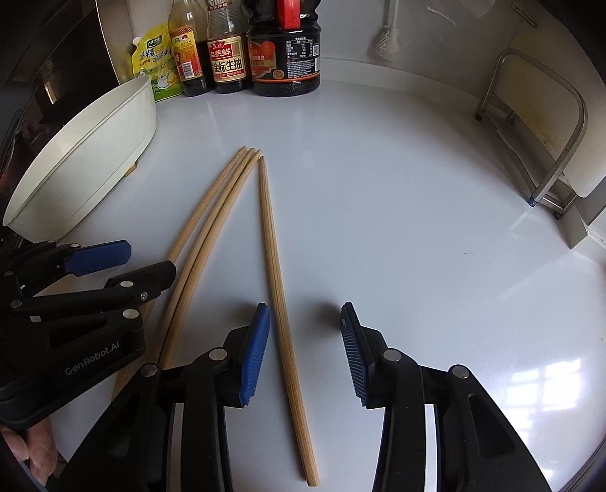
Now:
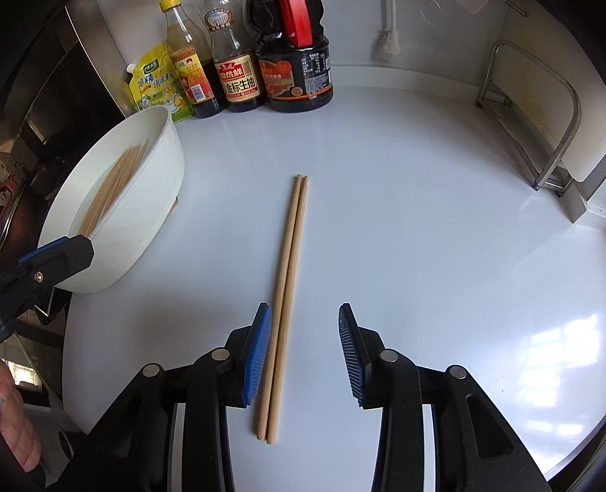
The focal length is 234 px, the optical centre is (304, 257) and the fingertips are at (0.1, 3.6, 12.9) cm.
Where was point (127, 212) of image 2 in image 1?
[79, 164]
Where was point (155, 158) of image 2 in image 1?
[117, 116]
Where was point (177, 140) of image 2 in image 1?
[150, 107]
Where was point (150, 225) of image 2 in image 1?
[101, 183]
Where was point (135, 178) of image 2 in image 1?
[93, 131]
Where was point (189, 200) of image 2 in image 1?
[149, 167]
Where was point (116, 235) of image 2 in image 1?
[65, 185]
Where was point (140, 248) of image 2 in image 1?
[88, 205]
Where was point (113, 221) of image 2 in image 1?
[64, 170]
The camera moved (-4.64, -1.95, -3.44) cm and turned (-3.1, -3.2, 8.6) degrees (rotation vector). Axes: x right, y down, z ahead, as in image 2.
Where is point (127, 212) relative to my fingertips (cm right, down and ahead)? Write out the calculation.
Same point in image 1: (79, 164)
Lens distortion: too large to triangulate
Estimated depth ≈ 16.2 cm
Right of the camera ≈ -15.9 cm
Down from the camera ≈ -4.0 cm
From the fingertips = (right, down, depth) − fingertips = (-15.9, -4.0, 16.2) − (0.1, 3.6, 12.9) = (-16.0, -7.6, 3.3) cm
Is that point where the fingertips would close? no
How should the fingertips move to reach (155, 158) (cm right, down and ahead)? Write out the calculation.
Same point in image 1: (117, 116)
Lens distortion: too large to triangulate
Estimated depth ≈ 17.5 cm
Right of the camera ≈ -14.3 cm
Down from the camera ≈ -9.4 cm
From the fingertips = (right, down, depth) − fingertips = (-14.3, -9.4, 17.5) − (0.1, 3.6, 12.9) = (-14.4, -13.0, 4.6) cm
Is that point where the fingertips would close? no
